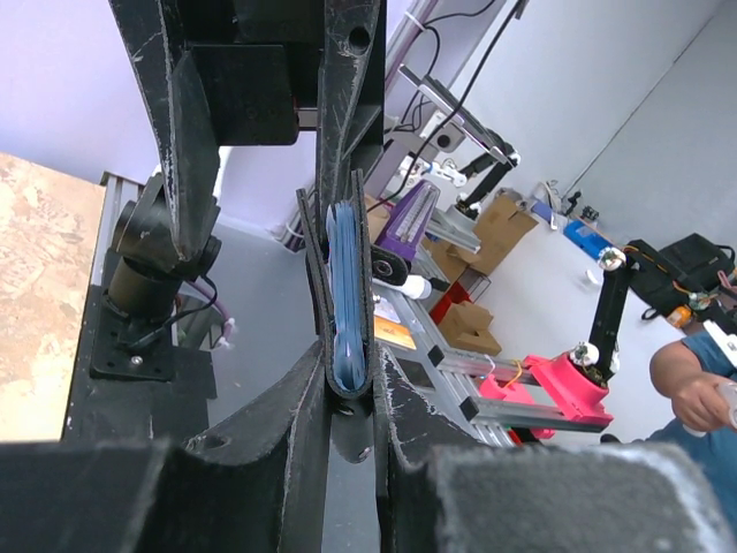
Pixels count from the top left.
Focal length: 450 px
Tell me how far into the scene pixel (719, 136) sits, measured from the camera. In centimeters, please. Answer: 238 cm, roughly.
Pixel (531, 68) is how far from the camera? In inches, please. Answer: Estimated at 95 in.
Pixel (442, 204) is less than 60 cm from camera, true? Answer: no
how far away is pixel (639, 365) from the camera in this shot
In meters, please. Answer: Depth: 2.23 m.
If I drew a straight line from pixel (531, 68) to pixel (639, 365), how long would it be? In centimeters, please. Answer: ~166 cm
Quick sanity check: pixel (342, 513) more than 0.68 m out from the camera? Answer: no
